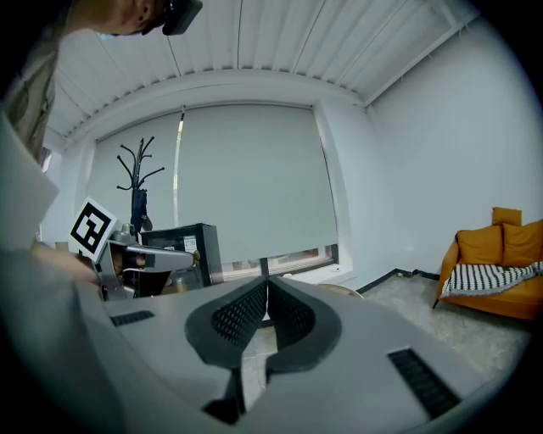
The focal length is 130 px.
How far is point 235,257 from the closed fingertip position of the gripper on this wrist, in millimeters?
1205

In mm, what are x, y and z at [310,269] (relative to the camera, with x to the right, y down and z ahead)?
(477, 659, 1441)

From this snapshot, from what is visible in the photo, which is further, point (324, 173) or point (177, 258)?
point (324, 173)

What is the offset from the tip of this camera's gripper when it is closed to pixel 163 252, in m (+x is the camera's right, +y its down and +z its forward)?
(-0.144, -0.001, 0.040)

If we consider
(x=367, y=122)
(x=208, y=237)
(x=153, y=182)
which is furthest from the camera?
(x=367, y=122)

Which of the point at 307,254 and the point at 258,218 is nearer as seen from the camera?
the point at 258,218

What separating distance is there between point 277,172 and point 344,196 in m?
0.794

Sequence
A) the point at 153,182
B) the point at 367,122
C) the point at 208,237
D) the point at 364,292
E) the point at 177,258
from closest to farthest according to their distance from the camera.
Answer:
1. the point at 177,258
2. the point at 208,237
3. the point at 153,182
4. the point at 364,292
5. the point at 367,122

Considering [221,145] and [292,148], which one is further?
[292,148]

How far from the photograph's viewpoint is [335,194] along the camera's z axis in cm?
142.9

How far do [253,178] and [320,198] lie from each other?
2.587ft

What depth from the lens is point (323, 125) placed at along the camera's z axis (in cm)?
140.7

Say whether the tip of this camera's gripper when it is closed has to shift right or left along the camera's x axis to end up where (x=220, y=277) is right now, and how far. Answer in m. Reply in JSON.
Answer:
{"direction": "left", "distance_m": 0.370}

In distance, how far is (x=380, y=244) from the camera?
133.6cm

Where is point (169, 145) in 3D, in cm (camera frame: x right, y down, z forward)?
(-117.6, -81.6, 115.5)

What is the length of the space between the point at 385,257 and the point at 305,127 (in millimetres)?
2057

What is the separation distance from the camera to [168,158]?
3.770 feet

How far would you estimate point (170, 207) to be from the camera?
112.9 centimetres

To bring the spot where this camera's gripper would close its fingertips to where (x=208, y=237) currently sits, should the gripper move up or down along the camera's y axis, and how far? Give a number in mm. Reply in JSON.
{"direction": "down", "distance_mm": 82}

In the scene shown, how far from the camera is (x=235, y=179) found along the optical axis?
126.5 centimetres

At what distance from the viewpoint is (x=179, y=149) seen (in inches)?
46.27

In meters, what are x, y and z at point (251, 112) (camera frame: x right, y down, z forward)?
(-0.238, -1.306, 1.361)

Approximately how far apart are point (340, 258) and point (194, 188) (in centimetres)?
183.6

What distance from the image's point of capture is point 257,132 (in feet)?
4.428

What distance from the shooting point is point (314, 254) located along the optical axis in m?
1.877

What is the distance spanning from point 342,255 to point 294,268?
0.596 meters

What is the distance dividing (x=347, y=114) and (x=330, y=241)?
71.62 inches
